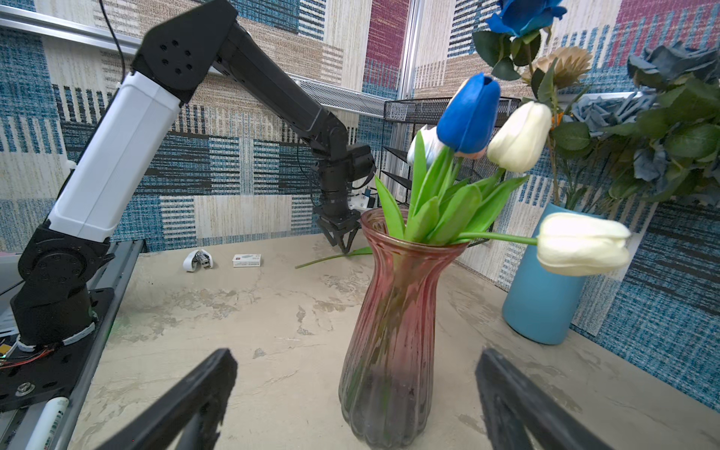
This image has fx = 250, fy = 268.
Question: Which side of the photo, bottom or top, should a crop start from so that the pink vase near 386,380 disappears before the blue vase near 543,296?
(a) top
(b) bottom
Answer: (b) bottom

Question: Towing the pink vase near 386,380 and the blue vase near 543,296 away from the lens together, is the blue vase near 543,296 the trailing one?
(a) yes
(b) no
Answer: (b) no

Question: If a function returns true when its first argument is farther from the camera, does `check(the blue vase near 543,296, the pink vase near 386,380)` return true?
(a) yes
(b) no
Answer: (a) yes

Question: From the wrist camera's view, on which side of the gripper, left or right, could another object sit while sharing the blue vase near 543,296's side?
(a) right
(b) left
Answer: (a) right

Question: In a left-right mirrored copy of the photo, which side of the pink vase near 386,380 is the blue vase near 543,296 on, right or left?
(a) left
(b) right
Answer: (a) left

